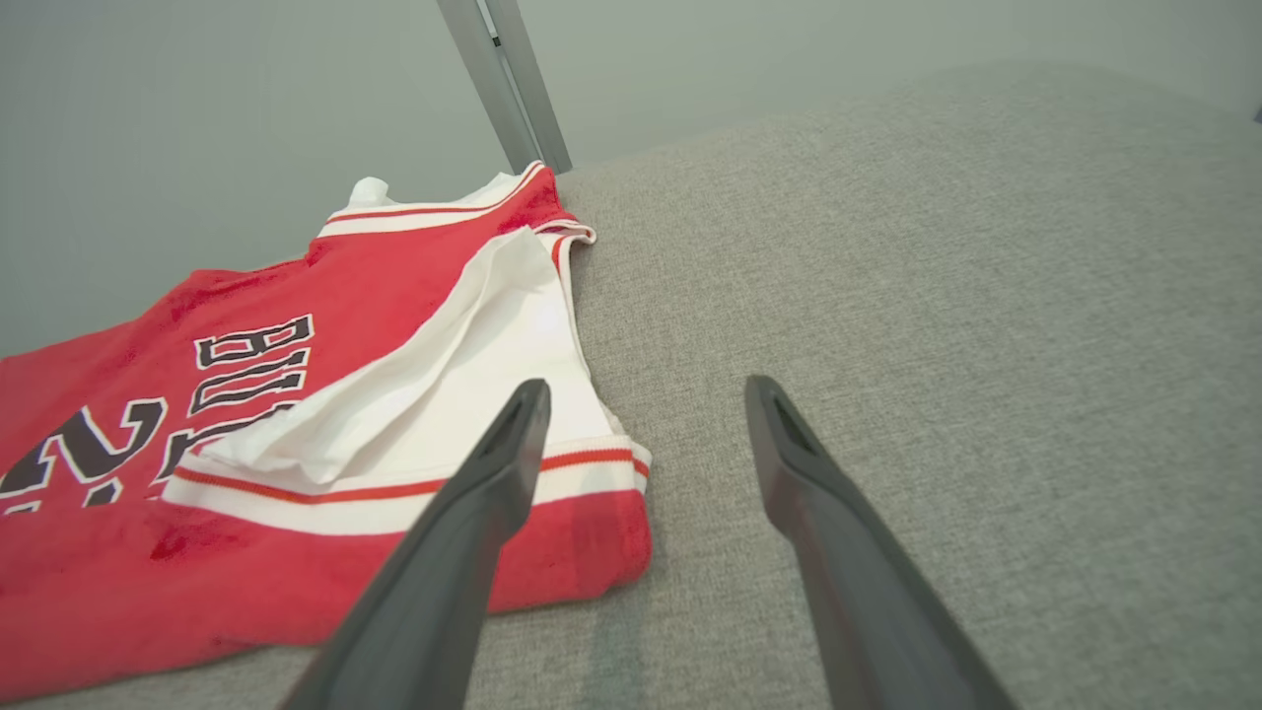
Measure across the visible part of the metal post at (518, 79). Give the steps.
True size ≈ 7.6 cm
Endpoints: (478, 94), (541, 72)
Size in the image = √((541 - 478)² + (94 - 72)²) = 67 px
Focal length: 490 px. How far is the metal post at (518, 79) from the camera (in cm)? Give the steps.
Depth = focal length · true size / size in the image = 490 · 7.6 / 67 = 55.6 cm
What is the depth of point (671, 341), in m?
0.182
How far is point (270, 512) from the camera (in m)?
0.155
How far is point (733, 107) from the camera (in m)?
0.585
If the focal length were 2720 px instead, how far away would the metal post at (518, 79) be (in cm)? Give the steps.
Depth = focal length · true size / size in the image = 2720 · 7.6 / 67 = 308.5 cm
